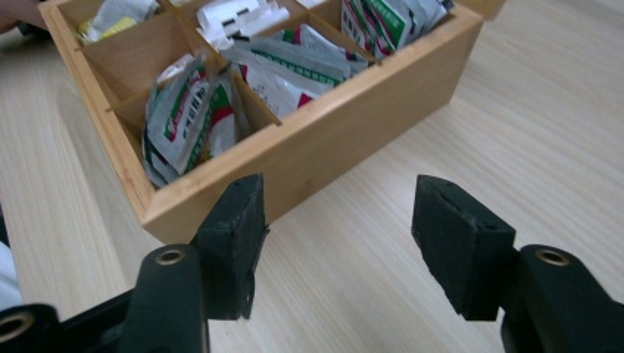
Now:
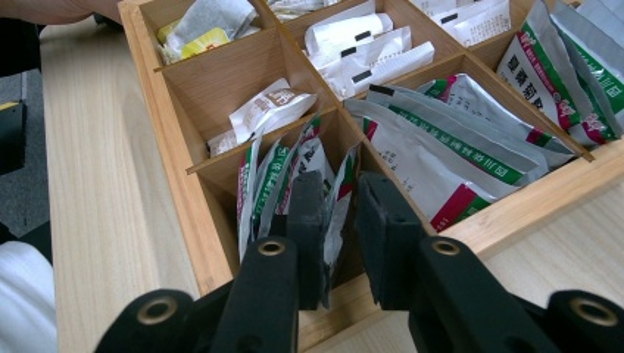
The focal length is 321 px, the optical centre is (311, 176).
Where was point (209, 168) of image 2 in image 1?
[124, 108]
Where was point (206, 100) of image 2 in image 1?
[125, 75]
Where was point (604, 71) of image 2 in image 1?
[391, 12]
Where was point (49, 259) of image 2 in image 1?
[2, 243]
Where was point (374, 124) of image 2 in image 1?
[245, 67]
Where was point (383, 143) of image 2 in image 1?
[254, 80]
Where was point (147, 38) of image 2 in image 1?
[67, 29]
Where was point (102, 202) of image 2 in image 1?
[46, 175]
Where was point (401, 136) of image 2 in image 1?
[263, 70]
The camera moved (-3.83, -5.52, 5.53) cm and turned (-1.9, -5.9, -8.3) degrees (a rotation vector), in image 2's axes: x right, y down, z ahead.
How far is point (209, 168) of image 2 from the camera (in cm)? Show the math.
Same point in image 1: (124, 108)
Lens distortion: small
With the camera's turn undone = (124, 108) rotated by (1.9, 5.9, 8.3) degrees = (176, 78)
Shift in y = 78 - 168 = -90 px
Pixels from centre = 78 - 176 = -98 px
Depth = (focal length * move down - pixels from centre * move ahead) / shift = (321 * (-5.52) - (-98) * 5.53) / (-90) = (-1771.92 - (-541.94)) / (-90) = -1229.98 / (-90) = 13.7 cm
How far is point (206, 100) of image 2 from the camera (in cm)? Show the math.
Same point in image 1: (125, 75)
Lens distortion: small
With the camera's turn undone = (125, 75) rotated by (1.9, 5.9, 8.3) degrees = (181, 46)
Shift in y = 46 - 100 = -54 px
Pixels from centre = 46 - 176 = -130 px
Depth = (focal length * move down - pixels from centre * move ahead) / shift = (321 * (-5.52) - (-130) * 5.53) / (-54) = (-1771.92 - (-718.9)) / (-54) = -1053.02 / (-54) = 19.5 cm
